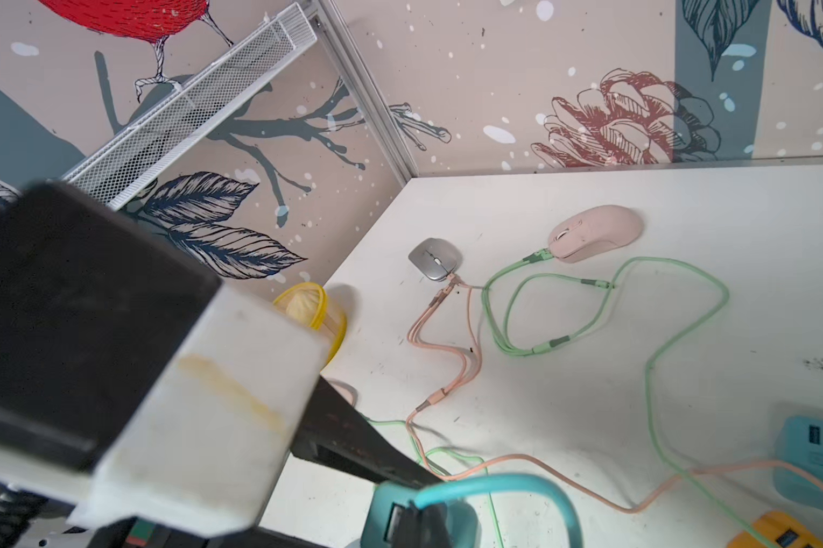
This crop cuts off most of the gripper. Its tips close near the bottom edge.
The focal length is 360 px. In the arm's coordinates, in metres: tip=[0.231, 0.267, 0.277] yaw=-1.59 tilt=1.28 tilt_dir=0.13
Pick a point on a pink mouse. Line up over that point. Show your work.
Pink mouse: pixel (600, 229)
Going straight down, the gripper lands at: (422, 525)
Offset right in the image ≈ 0.134 m
Offset up in the image ≈ 0.357 m
Image right, in the arm's axes = (cos(yaw), sin(yaw)) = (cos(-1.59), sin(-1.59)) = (-0.019, -1.000)
Image up, in the arm's axes = (-sin(yaw), cos(yaw)) = (1.000, -0.019)
Move = offset right × image right + offset up × image up = 0.134 × (-0.019, -1.000) + 0.357 × (1.000, -0.019) = (0.354, -0.141) m
New position = tip + move = (0.231, 0.267) + (0.354, -0.141) = (0.585, 0.126) m
Distance to move = √(0.354² + (-0.141)²) = 0.381 m
Lined up to begin with (within 0.02 m)? 0.381 ≥ 0.02, so no
